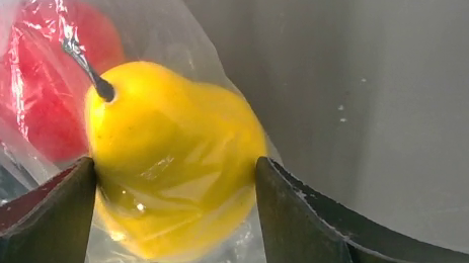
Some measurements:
Suppose wrapping paper unrolled sideways across the frame reached the red fruit at (34, 84) first and the yellow pear at (170, 155) second. Which edge, left or right, did it start at?
left
A box must be placed so both the yellow pear at (170, 155) and the red fruit at (34, 84) are to its right in the image. Which one should it sit just beside, the red fruit at (34, 84) or the yellow pear at (170, 155)?
the red fruit
